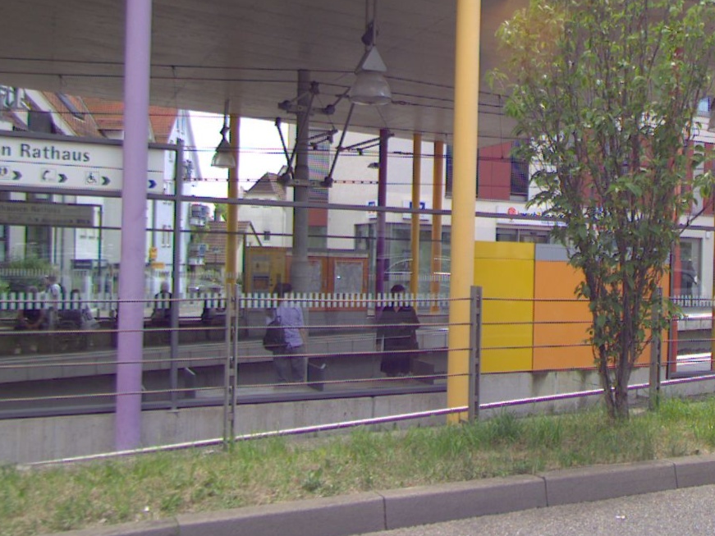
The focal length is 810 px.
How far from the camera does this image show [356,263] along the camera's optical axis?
71.5ft

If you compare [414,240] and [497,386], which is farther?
[414,240]

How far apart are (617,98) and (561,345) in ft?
16.3

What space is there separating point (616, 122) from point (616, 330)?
5.17ft

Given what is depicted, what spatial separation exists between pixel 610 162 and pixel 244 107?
16073 mm

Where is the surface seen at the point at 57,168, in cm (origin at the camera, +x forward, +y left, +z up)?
(816, 278, 91)

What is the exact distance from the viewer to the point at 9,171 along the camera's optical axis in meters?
8.08

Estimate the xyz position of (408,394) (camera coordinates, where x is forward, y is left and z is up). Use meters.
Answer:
(9.42, -0.61, -1.41)

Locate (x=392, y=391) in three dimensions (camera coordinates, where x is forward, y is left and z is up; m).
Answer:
(9.34, -0.42, -1.36)

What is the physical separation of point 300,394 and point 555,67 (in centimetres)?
447

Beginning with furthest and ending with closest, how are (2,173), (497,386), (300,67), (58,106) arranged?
(58,106) → (300,67) → (497,386) → (2,173)

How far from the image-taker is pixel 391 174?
2758 cm

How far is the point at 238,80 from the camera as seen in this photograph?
57.8 ft

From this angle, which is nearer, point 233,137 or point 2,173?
point 2,173

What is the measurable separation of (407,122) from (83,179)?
13.8 m

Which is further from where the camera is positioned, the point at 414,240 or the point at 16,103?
the point at 16,103

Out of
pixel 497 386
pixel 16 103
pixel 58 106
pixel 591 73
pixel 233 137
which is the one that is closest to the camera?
pixel 591 73

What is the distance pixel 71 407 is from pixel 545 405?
1014cm

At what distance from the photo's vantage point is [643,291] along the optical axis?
19.4ft

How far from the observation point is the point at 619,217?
5.71 metres

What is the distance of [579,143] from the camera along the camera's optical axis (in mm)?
6586

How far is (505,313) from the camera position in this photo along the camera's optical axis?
989 centimetres

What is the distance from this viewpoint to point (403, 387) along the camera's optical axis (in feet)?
30.9
